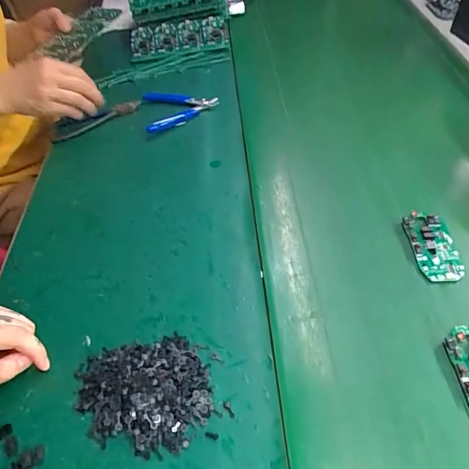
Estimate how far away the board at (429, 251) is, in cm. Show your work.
Opposite edges: (415, 210), (443, 282)
Real size parallel to the image plane ≈ 8.5 cm
Size in pixels = √((443 − 415)² + (282 − 210)²) = 77 px
Focal length ≈ 410 px
Distance from the camera = focal length × real size ÷ size in pixels = 410 × 8.5 ÷ 77 = 45.3 cm
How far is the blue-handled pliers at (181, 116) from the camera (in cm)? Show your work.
Opposite edges: (144, 100), (219, 100)
Real size parallel to the image plane ≈ 11.9 cm
Size in pixels = 219 − 144 = 75 px
Distance from the camera = focal length × real size ÷ size in pixels = 410 × 11.9 ÷ 75 = 65.1 cm
